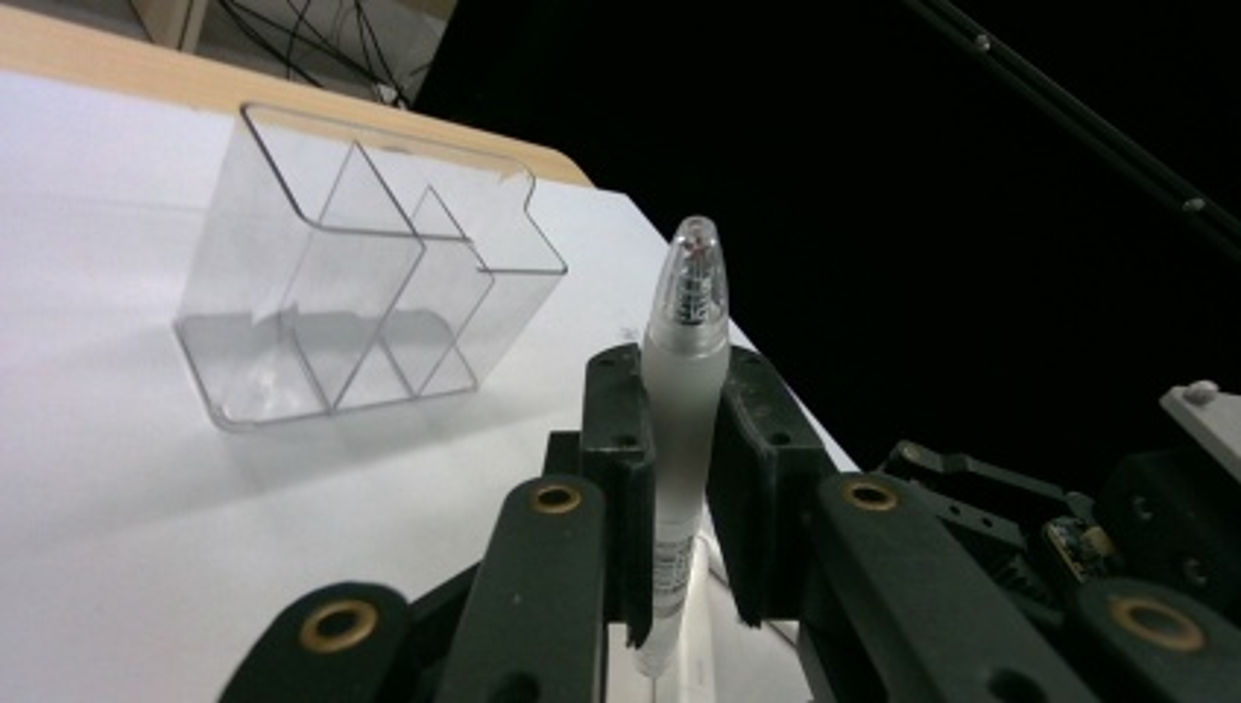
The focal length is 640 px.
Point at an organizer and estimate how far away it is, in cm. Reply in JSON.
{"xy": [376, 270], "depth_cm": 21.2}
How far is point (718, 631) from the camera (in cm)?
31.4
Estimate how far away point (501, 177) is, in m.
0.30
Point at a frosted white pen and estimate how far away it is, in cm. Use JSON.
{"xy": [686, 350], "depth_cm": 9.1}
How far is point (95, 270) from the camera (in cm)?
24.8
